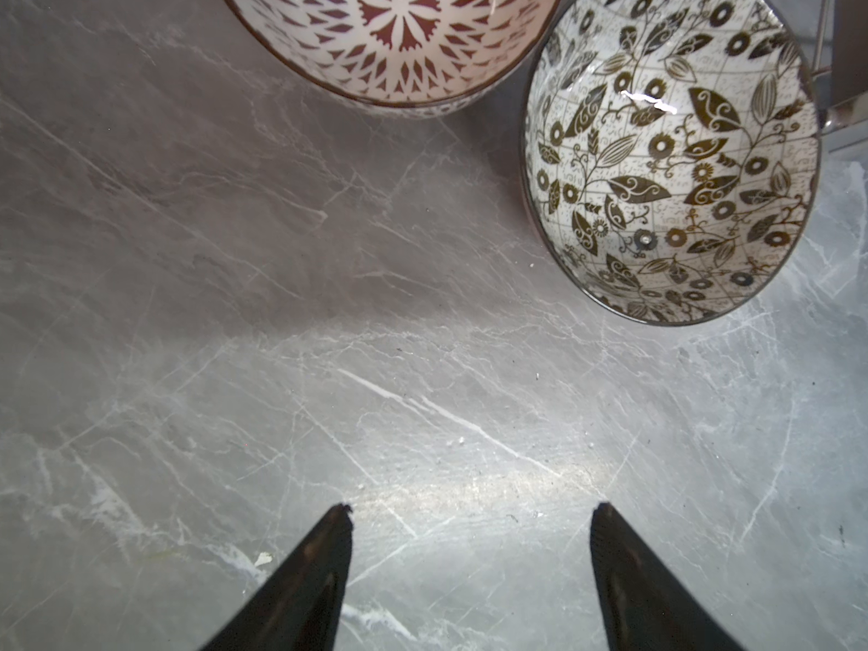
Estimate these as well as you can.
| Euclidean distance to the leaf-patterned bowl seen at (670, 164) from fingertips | 17 centimeters |
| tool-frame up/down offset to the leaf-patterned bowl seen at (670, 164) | up: 7 centimeters |
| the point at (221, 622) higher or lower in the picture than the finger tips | lower |
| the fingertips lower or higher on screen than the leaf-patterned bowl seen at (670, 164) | lower |
